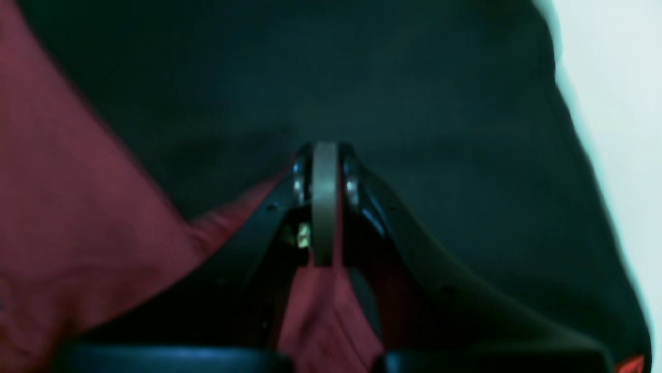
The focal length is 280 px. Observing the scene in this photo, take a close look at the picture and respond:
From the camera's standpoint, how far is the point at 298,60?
0.205 metres

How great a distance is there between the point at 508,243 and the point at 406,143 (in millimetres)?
97

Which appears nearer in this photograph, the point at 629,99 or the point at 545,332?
the point at 545,332

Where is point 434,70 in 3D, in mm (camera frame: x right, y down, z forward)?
(77, -86, 211)

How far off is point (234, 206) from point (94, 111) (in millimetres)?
117

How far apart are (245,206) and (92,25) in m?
0.173

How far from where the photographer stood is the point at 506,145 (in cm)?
20.6

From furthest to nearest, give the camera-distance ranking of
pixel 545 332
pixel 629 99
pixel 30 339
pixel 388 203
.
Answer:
pixel 629 99 → pixel 30 339 → pixel 388 203 → pixel 545 332

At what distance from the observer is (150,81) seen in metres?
0.197

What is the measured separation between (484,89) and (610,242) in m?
0.141

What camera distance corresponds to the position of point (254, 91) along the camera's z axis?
0.200 meters

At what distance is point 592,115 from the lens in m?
0.215

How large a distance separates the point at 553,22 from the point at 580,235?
6.69 inches

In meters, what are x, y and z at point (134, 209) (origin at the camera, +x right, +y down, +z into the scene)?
(-0.128, 0.014, 0.184)

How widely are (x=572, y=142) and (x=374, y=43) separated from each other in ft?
0.542

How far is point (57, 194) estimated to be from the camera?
18.3cm

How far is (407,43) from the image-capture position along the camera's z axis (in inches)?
8.35

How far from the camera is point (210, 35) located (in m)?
0.203

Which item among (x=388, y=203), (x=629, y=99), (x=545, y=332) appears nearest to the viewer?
(x=545, y=332)

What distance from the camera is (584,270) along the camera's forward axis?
7.62 inches

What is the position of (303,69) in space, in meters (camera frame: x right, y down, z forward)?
(-0.020, -0.084, 0.204)

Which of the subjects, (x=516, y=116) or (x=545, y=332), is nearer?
(x=545, y=332)

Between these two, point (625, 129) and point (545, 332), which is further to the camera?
point (625, 129)
